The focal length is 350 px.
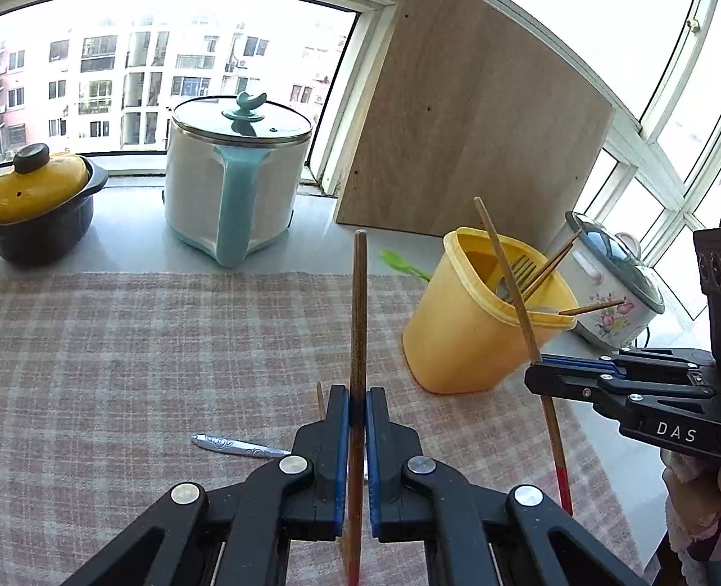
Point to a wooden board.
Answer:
(466,140)

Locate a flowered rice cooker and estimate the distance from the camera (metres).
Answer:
(612, 292), 0.457 metres

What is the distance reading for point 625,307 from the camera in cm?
45.3

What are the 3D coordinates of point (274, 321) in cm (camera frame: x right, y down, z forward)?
(-8.7, 2.8, 34.3)

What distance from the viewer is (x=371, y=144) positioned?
45.6 centimetres

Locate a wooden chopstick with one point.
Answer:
[358, 320]

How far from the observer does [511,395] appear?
379 millimetres

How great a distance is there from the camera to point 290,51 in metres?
0.43

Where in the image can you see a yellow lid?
[39, 202]

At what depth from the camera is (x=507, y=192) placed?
589mm

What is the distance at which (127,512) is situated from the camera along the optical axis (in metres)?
0.17

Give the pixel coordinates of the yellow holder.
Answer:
(466,342)

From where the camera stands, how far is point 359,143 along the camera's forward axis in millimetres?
450

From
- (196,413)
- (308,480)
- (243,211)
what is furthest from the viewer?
(243,211)

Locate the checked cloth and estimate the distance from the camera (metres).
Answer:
(101, 359), 0.240 metres

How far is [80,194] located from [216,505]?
371 mm

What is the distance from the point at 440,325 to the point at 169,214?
0.33 metres

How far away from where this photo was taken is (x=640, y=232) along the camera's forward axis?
121.4 centimetres

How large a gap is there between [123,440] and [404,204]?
49.0 cm

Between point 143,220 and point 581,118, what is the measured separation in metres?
0.79

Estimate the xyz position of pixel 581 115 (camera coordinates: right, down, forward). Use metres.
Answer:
(0.444, -0.362, 0.525)

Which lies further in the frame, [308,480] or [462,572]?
[308,480]

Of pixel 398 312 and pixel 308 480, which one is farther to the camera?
pixel 398 312
